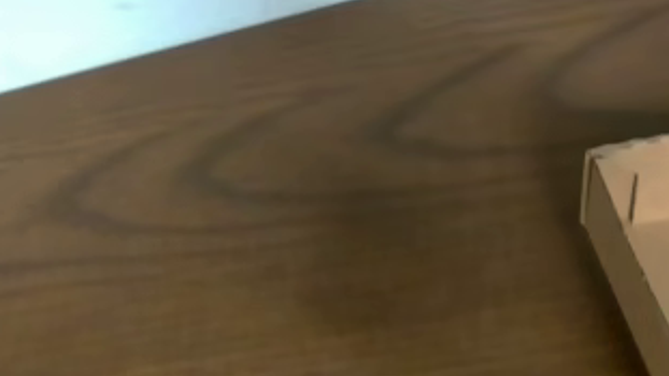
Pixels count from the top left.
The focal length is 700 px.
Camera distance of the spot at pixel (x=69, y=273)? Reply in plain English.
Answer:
About 15.4 inches from the camera.
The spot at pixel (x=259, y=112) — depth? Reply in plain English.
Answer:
It's 16.8 inches away.
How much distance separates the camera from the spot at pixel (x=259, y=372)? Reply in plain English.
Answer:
Roughly 13.8 inches from the viewpoint.
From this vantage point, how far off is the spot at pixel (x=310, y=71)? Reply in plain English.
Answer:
17.2 inches, roughly.
